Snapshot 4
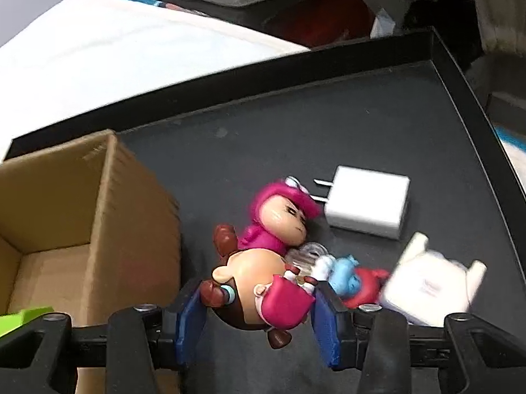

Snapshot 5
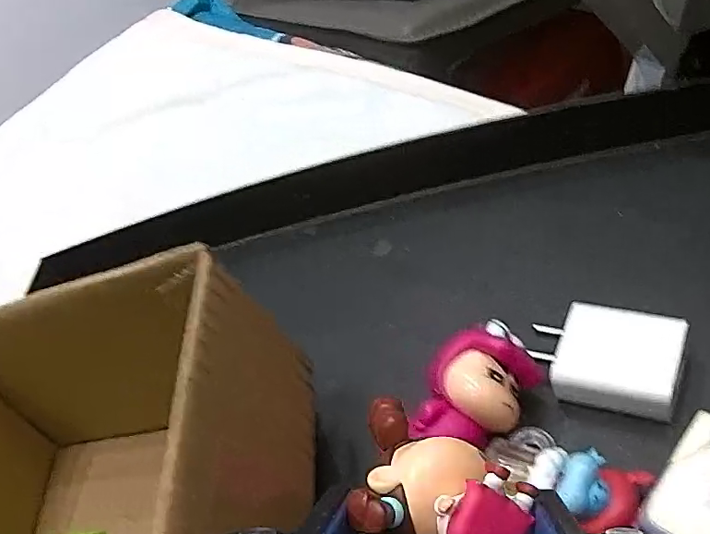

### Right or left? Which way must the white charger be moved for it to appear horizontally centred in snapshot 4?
left

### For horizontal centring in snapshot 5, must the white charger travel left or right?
left

